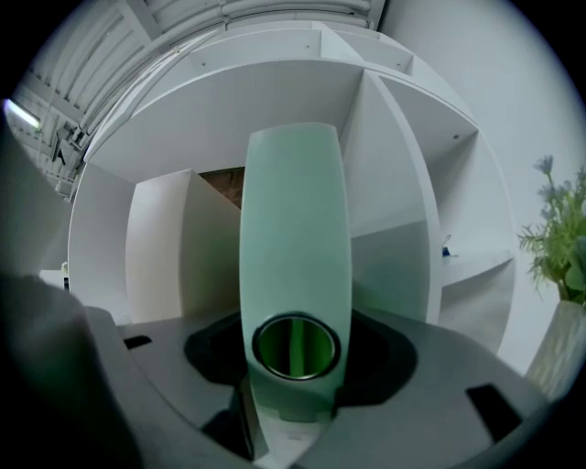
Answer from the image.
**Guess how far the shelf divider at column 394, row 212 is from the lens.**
0.112 m

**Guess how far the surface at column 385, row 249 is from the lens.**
0.127 m

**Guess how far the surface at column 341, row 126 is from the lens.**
0.214 m

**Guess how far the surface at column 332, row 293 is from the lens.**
0.060 m

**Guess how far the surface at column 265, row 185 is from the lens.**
0.063 m

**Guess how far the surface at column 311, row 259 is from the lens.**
0.060 m

